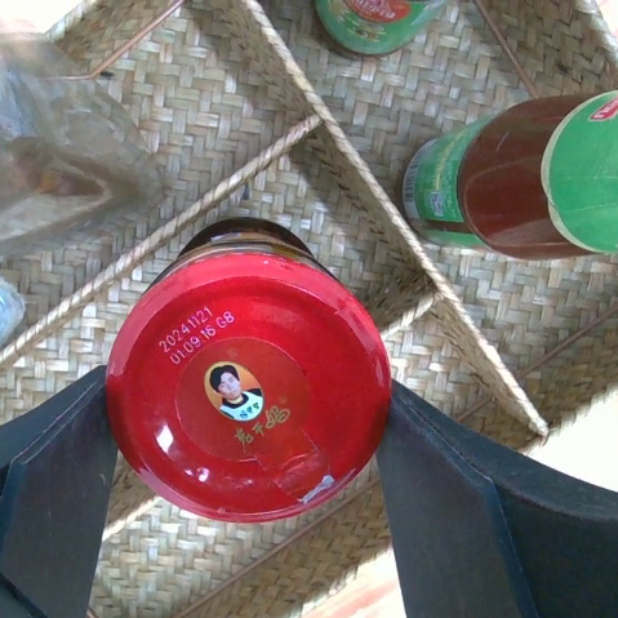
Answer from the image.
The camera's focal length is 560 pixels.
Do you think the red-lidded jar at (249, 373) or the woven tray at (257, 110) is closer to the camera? the red-lidded jar
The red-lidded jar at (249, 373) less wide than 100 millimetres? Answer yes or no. yes
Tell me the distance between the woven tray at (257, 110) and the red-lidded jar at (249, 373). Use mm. ~179 millimetres
